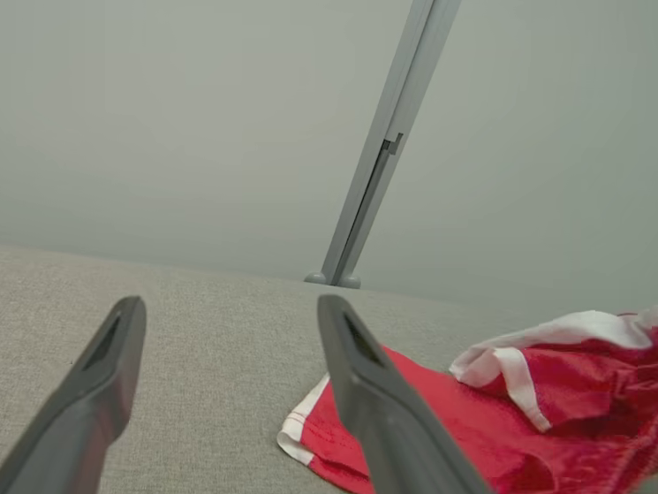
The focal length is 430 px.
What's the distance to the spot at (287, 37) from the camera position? 62.0cm
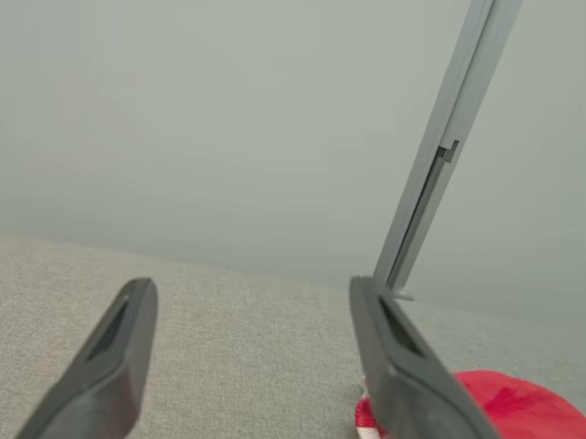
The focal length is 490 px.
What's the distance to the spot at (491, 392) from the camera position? 30.3cm
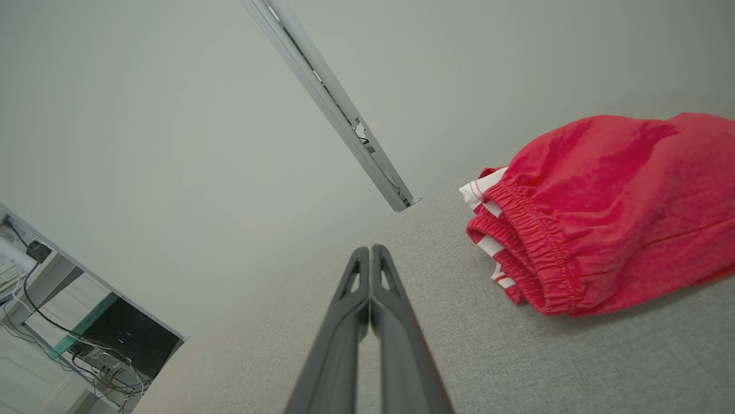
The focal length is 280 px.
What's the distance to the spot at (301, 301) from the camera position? 43.1cm
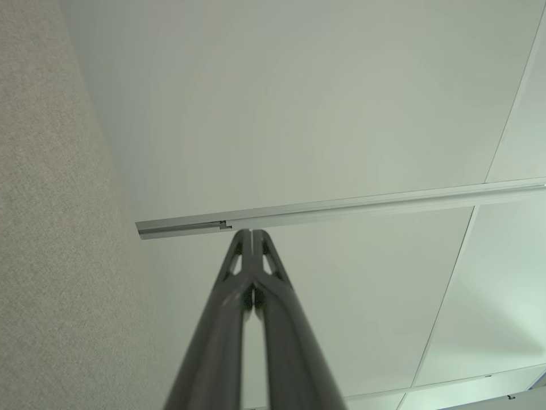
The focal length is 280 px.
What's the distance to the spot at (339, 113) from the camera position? 68.4cm
